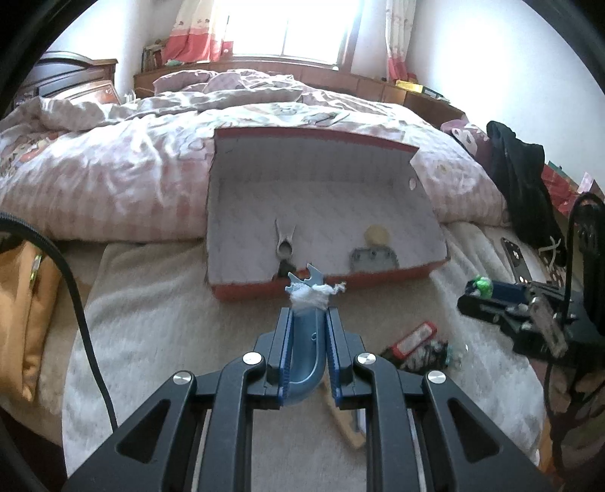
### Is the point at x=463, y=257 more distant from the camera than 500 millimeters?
nope

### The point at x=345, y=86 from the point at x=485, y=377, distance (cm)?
about 258.2 centimeters

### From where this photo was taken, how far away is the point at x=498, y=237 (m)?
about 0.441 meters

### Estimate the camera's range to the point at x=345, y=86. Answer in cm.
about 193.0 centimeters

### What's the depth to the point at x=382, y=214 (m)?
about 0.323 meters

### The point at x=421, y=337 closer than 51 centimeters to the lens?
yep

